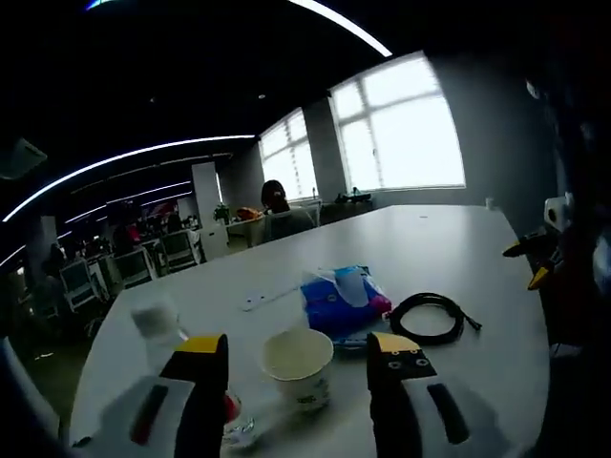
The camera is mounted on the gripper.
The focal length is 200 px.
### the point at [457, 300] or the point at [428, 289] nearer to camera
Should be the point at [457, 300].

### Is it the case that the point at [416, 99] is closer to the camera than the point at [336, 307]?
No

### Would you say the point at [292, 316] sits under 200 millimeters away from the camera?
No

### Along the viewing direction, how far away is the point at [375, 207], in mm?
I'd estimate 2655 millimeters.

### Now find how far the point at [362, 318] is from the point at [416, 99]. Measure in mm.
roughly 2678 millimeters

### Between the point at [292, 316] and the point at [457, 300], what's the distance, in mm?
It's about 332 millimeters.

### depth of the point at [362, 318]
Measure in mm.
The camera is 287 millimeters from the point at [362, 318].

